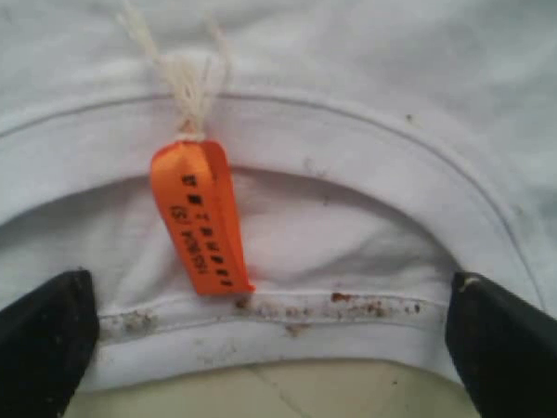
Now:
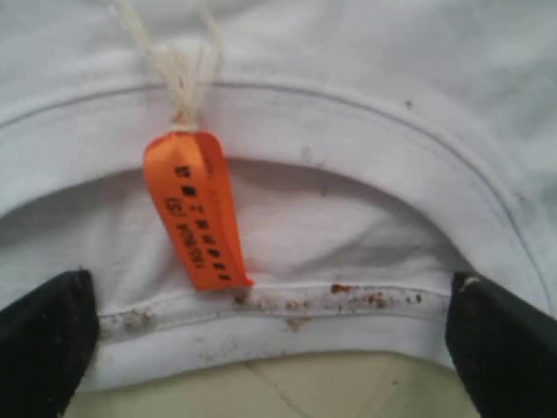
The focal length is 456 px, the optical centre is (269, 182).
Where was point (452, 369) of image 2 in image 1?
[450, 375]
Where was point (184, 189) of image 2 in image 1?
[190, 197]
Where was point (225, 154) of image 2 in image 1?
[229, 163]
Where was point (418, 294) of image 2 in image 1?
[416, 304]
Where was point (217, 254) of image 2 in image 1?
[220, 261]
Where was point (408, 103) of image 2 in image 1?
[409, 117]
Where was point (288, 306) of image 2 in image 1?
[288, 312]
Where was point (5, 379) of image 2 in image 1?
on the gripper
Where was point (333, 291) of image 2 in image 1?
[333, 299]
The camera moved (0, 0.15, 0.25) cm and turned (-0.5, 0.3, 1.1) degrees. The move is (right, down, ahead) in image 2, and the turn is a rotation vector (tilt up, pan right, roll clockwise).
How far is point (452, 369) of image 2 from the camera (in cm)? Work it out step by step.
Same point in image 1: (450, 375)
Lens distortion: small
With the camera's turn undone = (450, 375) rotated by (0.5, -0.3, -1.1) degrees = (450, 366)
Shift in y = 366 - 369 = -3 px, too small to triangulate
Estimated depth ~ 15.2 cm
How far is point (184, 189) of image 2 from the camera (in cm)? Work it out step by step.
Same point in image 1: (190, 197)
Lens distortion: small
With the camera's turn undone = (190, 197) rotated by (0.5, -0.3, -1.1) degrees = (188, 195)
Shift in y = 195 - 189 = 6 px, too small to triangulate
Estimated depth ~ 9.7 cm
